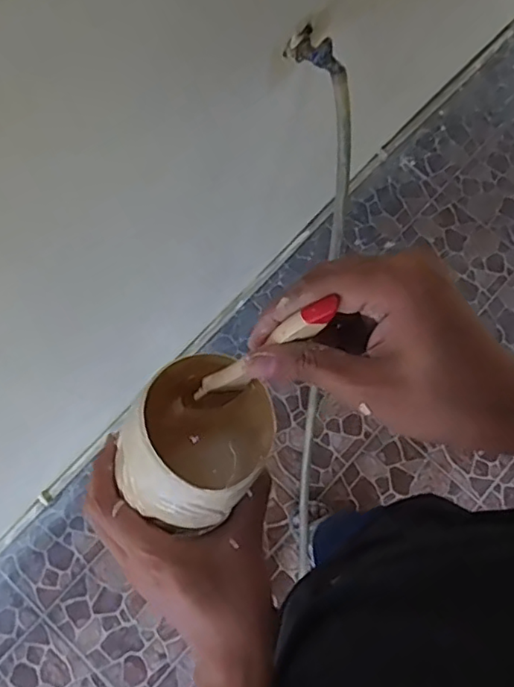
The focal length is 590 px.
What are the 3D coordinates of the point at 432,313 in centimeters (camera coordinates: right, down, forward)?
(7.9, -1.3, 26.4)

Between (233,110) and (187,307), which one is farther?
(187,307)

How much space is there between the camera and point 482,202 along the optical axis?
1629 mm

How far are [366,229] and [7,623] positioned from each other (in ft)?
4.333

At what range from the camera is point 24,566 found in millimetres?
1371

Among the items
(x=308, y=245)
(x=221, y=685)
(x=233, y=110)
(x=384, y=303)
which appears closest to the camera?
(x=384, y=303)

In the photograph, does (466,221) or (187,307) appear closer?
(187,307)

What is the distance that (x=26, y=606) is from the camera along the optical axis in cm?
134.7

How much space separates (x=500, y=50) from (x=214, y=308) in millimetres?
1160

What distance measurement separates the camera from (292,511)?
139.2 cm

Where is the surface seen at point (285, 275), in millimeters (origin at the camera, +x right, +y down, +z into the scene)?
(76, -179, 1558)

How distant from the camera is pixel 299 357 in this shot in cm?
29.2

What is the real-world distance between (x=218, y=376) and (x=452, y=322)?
0.132 m

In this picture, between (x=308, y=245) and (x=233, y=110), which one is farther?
(x=308, y=245)

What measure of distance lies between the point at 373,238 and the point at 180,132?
0.795 metres

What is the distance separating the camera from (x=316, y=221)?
1280mm

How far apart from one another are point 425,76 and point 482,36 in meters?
0.206

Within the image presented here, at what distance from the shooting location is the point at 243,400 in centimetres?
39.0

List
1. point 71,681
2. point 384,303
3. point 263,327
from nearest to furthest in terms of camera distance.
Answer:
1. point 384,303
2. point 263,327
3. point 71,681

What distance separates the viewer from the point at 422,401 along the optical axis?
0.270 meters

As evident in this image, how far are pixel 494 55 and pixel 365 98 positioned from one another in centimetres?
49.6

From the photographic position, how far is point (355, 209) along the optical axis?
1606 millimetres

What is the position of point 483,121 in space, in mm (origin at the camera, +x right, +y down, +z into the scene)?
(646, -632, 1695)
